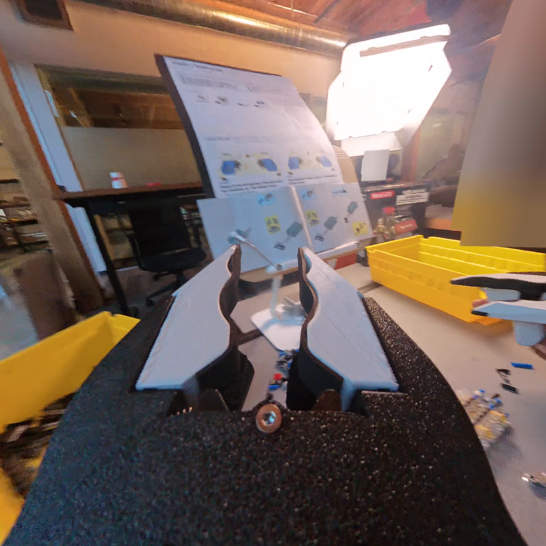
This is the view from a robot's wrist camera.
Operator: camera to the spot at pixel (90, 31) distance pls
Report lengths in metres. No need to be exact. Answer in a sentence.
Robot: The scene depth at the spot at pixel (90, 31) is 2.5 m.
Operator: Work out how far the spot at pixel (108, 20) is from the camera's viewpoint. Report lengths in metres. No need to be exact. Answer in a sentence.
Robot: The spot at pixel (108, 20) is at a depth of 2.5 m.
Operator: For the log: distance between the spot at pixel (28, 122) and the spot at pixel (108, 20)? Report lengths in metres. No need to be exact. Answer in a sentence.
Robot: The straight-line distance between the spot at pixel (28, 122) and the spot at pixel (108, 20) is 1.8 m.
